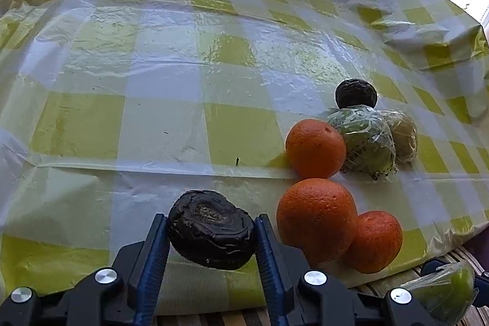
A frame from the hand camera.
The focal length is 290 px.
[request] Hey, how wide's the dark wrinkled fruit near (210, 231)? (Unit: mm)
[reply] Approximately 37 mm.
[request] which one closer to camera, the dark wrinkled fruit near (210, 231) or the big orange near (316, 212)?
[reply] The dark wrinkled fruit.
